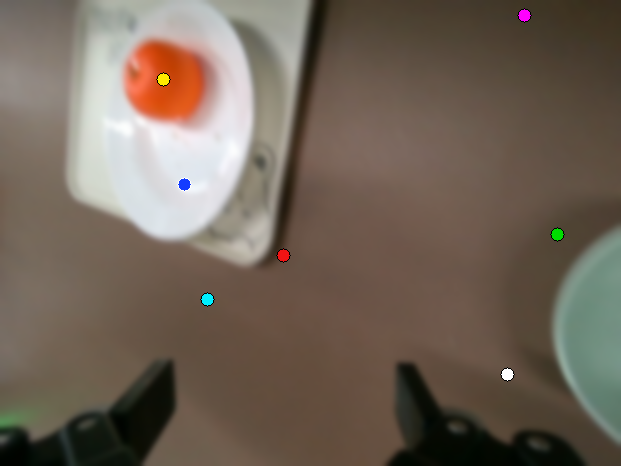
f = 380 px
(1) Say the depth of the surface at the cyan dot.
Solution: 39.7 centimeters
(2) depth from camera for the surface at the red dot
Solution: 33.8 centimeters
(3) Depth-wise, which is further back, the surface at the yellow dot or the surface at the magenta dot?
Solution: the surface at the yellow dot
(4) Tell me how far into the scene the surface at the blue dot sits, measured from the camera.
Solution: 40.4 centimeters
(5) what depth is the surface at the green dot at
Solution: 22.3 centimeters
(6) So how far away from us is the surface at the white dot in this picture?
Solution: 24.4 centimeters
